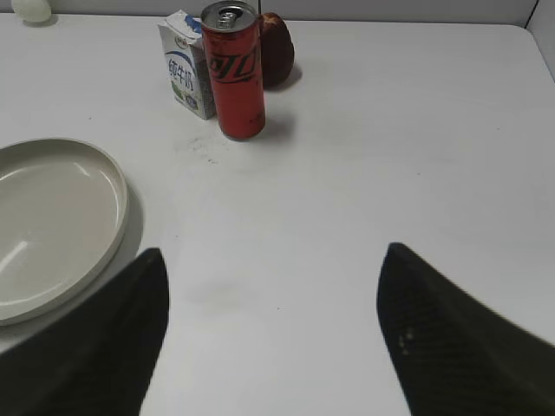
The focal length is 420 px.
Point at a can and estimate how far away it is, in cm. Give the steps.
Pixel: (230, 22)
Endpoints: (210, 71), (261, 67)
Span in pixels = √((261 - 210)² + (71 - 67)²) = 51 px
Real span ≈ 5.2 cm
Depth = focal length × real span / span in pixels = 420 × 5.2 / 51 = 42.8 cm
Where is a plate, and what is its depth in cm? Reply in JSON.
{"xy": [62, 188], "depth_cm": 45.6}
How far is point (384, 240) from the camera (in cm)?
40.6
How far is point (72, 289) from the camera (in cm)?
36.2
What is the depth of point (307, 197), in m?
0.442
